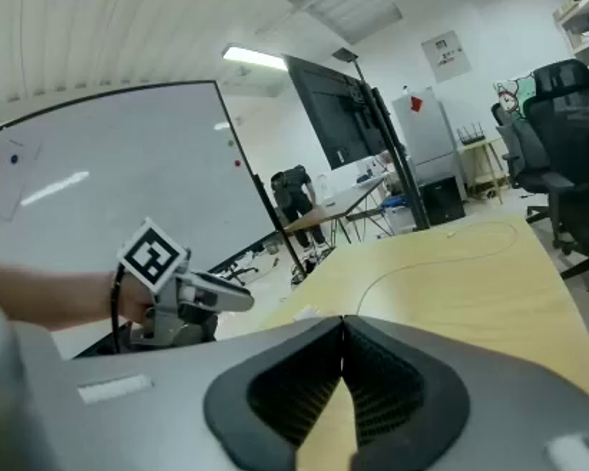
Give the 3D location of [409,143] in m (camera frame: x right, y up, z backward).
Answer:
(1.327, 1.087, -2.169)

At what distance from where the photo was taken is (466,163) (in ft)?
6.64

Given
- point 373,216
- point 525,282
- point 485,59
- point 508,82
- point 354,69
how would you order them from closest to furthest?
point 525,282
point 508,82
point 485,59
point 354,69
point 373,216

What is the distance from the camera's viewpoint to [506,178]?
5.784ft

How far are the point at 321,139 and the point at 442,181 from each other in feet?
5.21

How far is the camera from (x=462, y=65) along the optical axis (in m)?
1.60

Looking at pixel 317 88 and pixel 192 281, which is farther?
pixel 317 88

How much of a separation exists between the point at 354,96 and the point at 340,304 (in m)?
1.25

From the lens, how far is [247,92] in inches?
126.38

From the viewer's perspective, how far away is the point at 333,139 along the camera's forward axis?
1.05m

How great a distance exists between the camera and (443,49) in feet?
5.41

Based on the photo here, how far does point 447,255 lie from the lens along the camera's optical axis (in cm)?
40.2

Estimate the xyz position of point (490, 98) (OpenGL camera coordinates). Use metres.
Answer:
(2.233, 1.610, -1.560)

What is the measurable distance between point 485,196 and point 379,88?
2.09 metres

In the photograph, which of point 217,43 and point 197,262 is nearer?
point 197,262

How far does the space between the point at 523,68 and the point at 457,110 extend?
3.369 feet

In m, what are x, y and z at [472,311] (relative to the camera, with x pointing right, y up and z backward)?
(0.255, -0.123, -0.248)

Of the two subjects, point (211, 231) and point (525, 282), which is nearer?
point (525, 282)

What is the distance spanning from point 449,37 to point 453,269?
309.8 cm

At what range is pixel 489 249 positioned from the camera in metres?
0.33

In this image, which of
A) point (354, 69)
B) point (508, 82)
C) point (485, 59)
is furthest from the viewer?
point (354, 69)

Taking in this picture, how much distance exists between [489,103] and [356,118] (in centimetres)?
204.3

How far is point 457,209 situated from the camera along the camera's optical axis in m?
1.85
